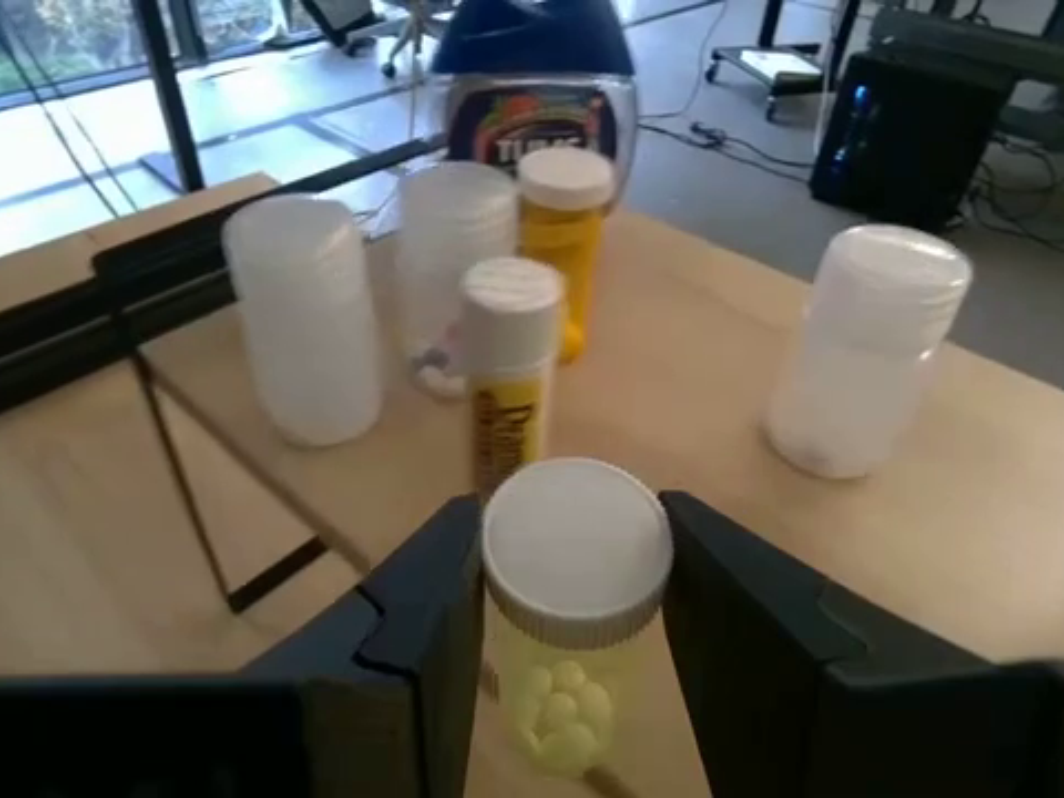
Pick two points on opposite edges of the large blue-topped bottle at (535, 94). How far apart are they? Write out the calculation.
Actual size: about 6.5 cm
Edges: (448, 94), (635, 94)
Size in pixels = 635 - 448 = 187 px
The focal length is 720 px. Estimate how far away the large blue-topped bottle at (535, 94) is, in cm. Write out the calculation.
Depth = focal length * actual size / size in pixels = 720 * 6.5 / 187 = 25.0 cm
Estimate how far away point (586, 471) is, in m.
0.103
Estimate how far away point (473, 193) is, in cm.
18.6
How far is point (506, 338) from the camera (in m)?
0.131
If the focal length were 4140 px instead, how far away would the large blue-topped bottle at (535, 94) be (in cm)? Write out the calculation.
Depth = focal length * actual size / size in pixels = 4140 * 6.5 / 187 = 143.9 cm
